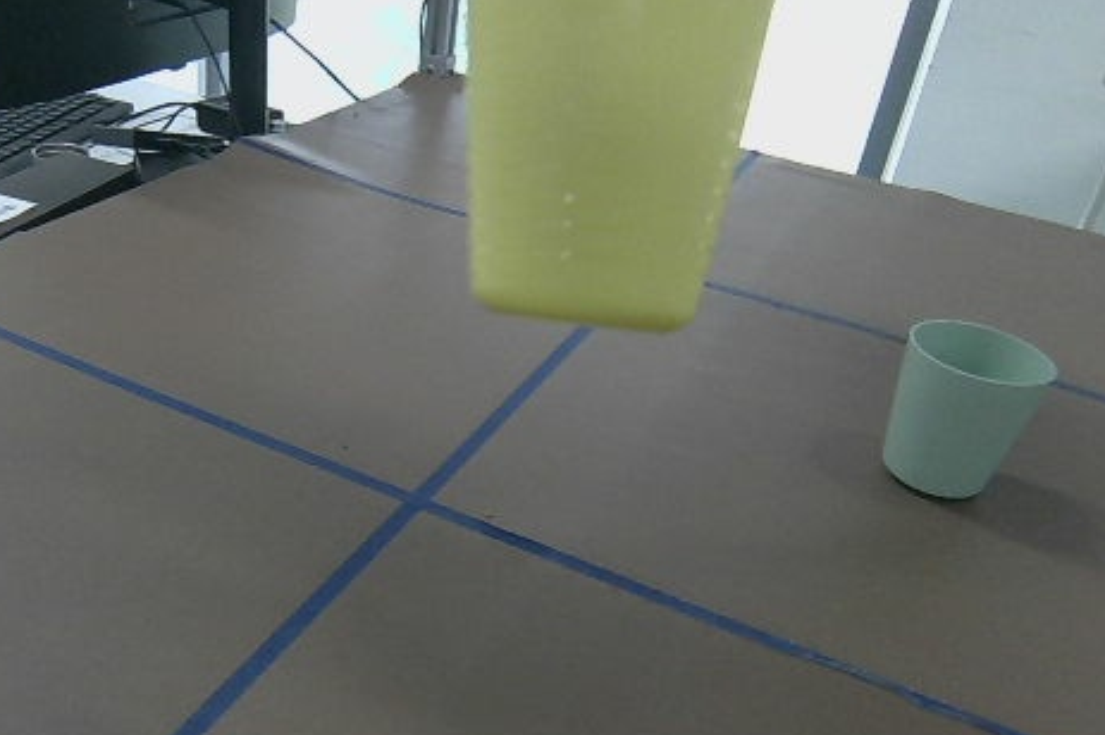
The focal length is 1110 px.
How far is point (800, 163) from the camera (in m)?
1.155
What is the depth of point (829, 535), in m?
0.600
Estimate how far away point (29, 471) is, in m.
0.573
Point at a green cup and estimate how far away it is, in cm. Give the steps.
Position in the image: (974, 380)
Endpoints: (947, 496), (989, 327)
Apparent size = √((989 − 947)² + (496 − 327)²) = 174 px
Physical size ≈ 10.1 cm
Depth = focal length × physical size / apparent size = 1110 × 10.1 / 174 = 64.4 cm
